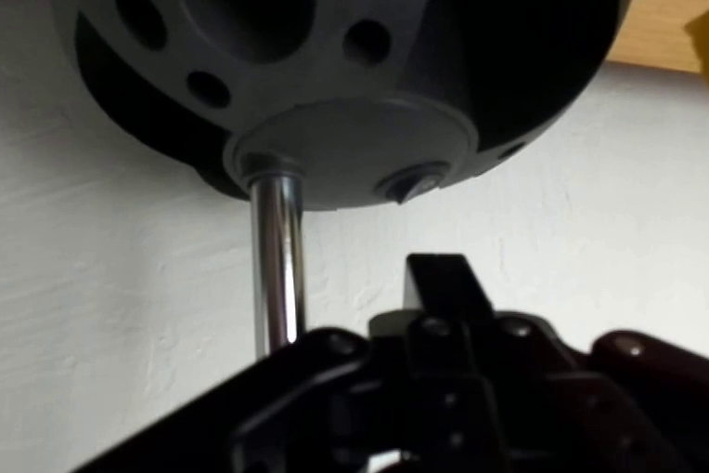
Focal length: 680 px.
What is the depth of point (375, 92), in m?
0.16
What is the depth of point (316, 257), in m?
0.27
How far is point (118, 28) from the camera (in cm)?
16.0
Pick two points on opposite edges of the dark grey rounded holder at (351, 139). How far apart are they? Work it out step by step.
Physical size ≈ 15.1 cm
Edge pixels: (65, 49), (607, 49)
Size in pixels = 607 - 65 = 542 px
